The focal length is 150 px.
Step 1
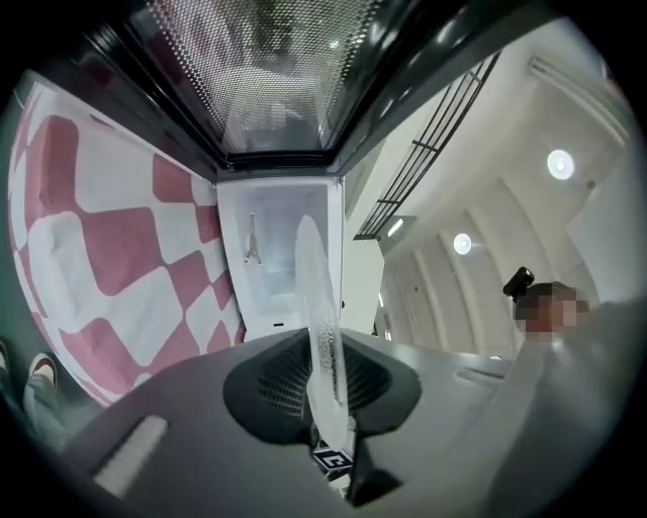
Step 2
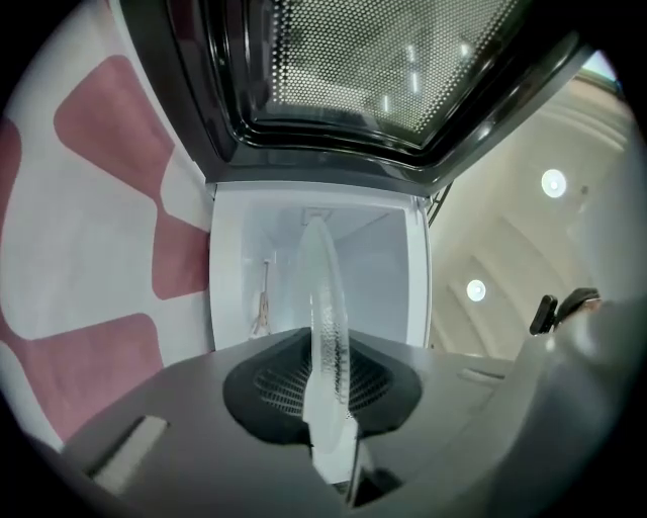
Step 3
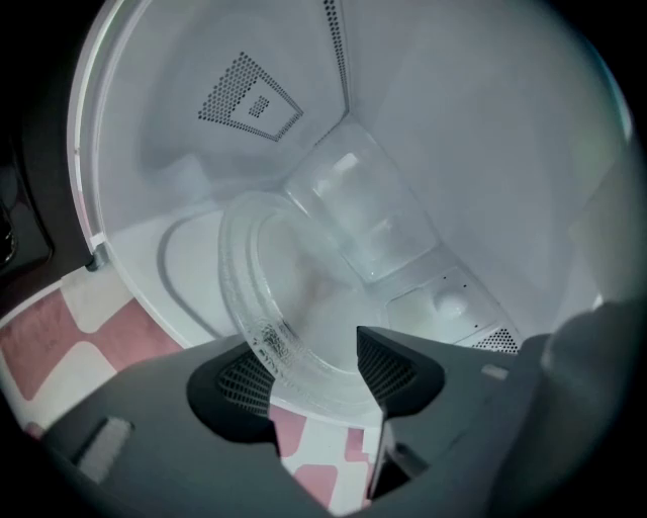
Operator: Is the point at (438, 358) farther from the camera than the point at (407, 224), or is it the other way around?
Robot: The point at (407, 224).
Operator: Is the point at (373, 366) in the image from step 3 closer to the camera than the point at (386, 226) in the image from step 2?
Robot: Yes.
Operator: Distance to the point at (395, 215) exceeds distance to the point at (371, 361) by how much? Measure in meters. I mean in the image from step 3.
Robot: 0.169 m.
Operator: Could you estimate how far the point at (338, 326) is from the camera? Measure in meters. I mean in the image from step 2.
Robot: 0.100 m.
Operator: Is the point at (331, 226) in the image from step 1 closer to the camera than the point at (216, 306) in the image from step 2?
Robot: No.
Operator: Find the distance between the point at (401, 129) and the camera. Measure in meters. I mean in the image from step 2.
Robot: 0.093 m.
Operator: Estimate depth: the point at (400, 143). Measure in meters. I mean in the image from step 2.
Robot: 0.102 m.
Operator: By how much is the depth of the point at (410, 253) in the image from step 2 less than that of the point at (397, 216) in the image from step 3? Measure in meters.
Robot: 0.079 m.
